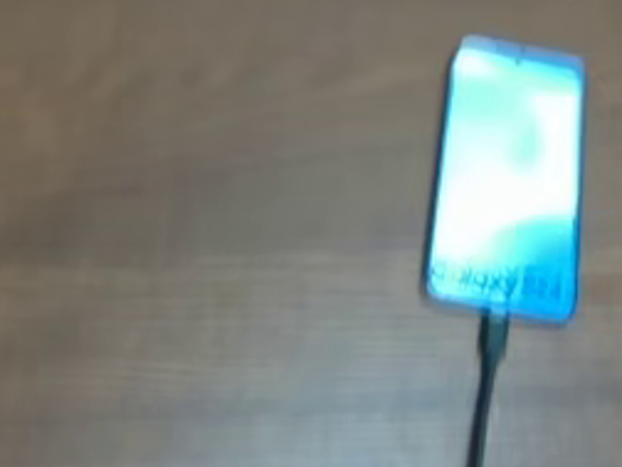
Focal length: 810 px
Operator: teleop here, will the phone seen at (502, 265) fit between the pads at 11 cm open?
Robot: yep
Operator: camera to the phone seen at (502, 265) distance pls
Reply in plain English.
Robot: The phone seen at (502, 265) sits about 40.0 cm away.
